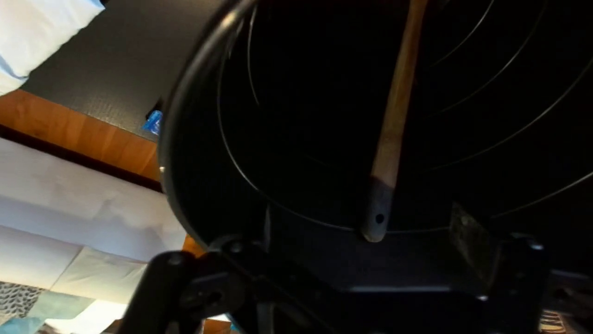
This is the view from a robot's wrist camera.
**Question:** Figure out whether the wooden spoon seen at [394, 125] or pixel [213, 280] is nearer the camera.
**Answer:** pixel [213, 280]

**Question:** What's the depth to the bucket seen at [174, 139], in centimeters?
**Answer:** 11.8 centimeters

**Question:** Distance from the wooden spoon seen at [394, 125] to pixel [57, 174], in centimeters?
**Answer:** 175.0 centimeters

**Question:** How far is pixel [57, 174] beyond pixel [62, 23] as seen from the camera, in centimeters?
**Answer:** 119.9 centimeters

